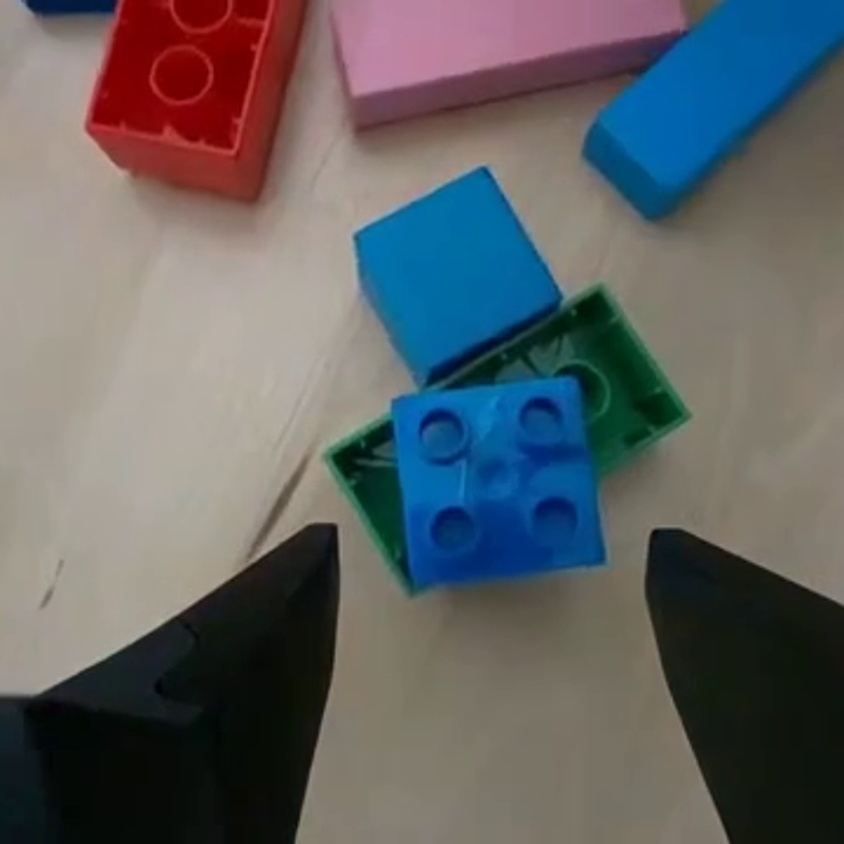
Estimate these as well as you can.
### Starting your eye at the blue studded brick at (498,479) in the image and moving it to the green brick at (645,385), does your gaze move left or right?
Right

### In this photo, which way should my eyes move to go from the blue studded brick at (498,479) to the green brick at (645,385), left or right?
Right

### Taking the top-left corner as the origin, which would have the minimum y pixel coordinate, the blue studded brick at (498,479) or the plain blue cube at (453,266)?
The plain blue cube

